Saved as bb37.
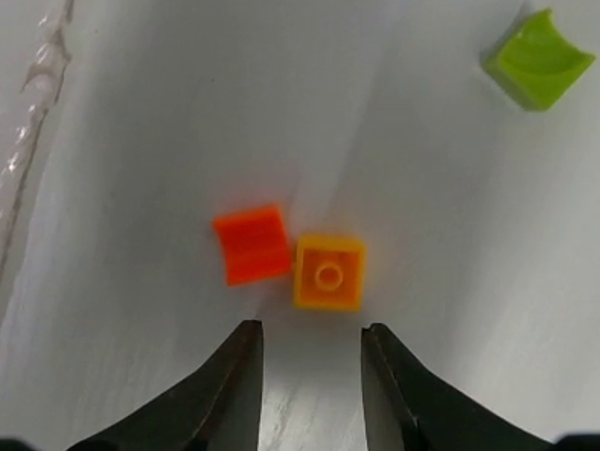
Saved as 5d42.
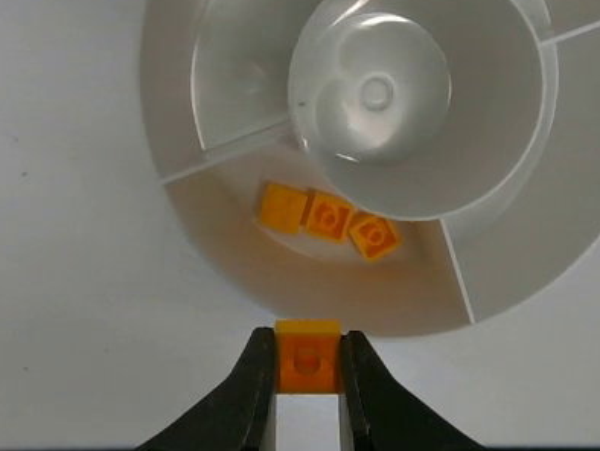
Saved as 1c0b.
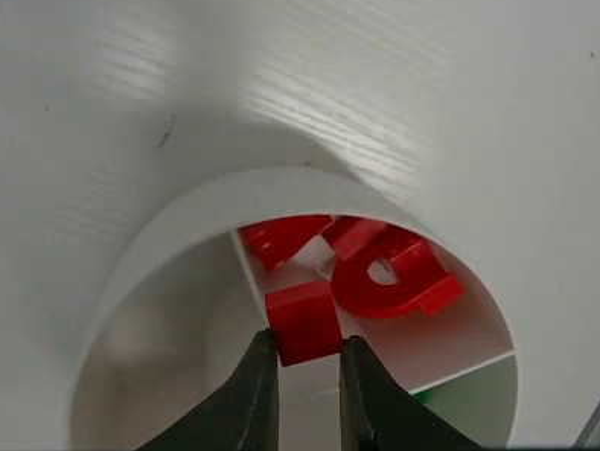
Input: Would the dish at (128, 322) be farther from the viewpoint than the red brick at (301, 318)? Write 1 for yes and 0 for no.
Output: 1
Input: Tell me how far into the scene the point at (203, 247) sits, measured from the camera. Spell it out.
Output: ten inches
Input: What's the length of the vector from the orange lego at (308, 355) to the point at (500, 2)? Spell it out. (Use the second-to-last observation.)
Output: four inches
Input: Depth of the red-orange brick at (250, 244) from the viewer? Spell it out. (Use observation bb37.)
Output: six inches
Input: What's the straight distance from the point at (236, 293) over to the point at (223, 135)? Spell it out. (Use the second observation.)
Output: three inches
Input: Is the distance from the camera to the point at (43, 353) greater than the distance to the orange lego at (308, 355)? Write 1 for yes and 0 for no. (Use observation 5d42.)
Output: 1
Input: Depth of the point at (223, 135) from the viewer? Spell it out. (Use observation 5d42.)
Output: ten inches
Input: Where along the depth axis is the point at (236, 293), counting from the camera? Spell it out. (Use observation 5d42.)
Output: eleven inches
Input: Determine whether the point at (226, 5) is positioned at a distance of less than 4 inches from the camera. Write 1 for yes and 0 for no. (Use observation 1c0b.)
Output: 0
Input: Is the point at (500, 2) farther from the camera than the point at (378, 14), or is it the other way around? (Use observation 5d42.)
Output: the point at (378, 14)
